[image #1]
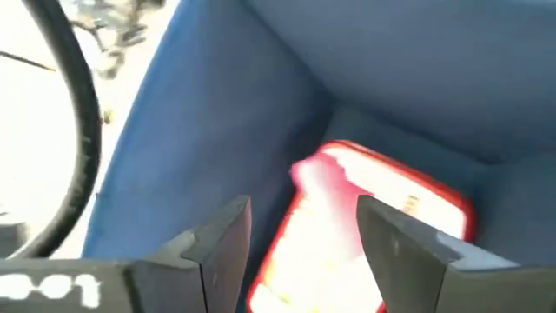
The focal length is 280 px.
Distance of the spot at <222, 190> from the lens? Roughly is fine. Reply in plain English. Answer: About 286 mm from the camera.
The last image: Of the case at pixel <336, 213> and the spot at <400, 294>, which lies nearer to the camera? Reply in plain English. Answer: The nearer one is the spot at <400, 294>.
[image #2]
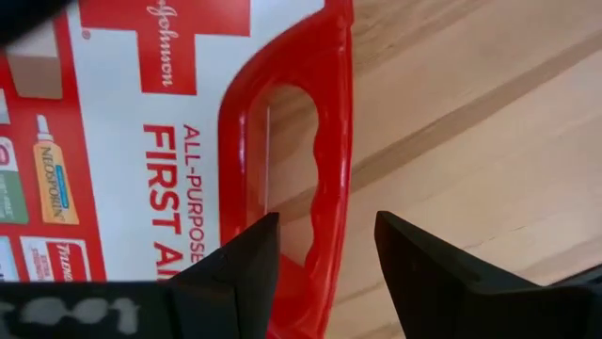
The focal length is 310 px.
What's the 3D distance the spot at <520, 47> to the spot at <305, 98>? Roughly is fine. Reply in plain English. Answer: It's about 117 mm.
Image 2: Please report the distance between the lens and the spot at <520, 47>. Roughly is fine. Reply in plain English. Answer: The depth is 160 mm.
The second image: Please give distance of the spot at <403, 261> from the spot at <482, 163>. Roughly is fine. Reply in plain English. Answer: 129 mm or so.
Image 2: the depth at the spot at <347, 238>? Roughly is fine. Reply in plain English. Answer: That's 203 mm.
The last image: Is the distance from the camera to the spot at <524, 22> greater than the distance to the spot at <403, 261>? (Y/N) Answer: Y
